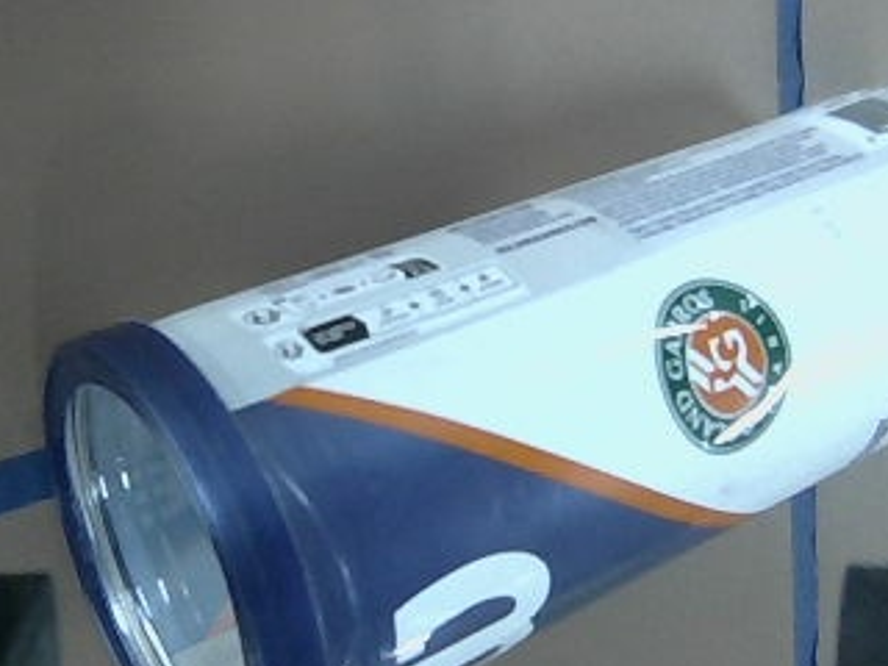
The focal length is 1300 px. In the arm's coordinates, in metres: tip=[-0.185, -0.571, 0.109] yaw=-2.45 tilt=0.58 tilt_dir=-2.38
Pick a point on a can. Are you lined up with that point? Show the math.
Can: pixel (345, 475)
Where the gripper would land: (337, 530)
Gap right in the picture ≈ 0.003 m
Gap up in the picture ≈ 0.007 m
Picture right, in the arm's axes = (cos(yaw), sin(yaw)) = (cos(-2.45), sin(-2.45)) = (-0.770, -0.638)
Picture up, in the arm's axes = (-sin(yaw), cos(yaw)) = (0.638, -0.770)
Move = gap right * picture right + gap up * picture up = 0.003 * (-0.770, -0.638) + 0.007 * (0.638, -0.770) = (0.002, -0.007) m
Target = tip + move = (-0.185, -0.571) + (0.002, -0.007) = (-0.183, -0.578) m
Distance to move = sqrt(0.002^2 + (-0.007)^2) = 0.007 m
Lined up (within 0.02 m)? 0.007 < 0.02, so yes
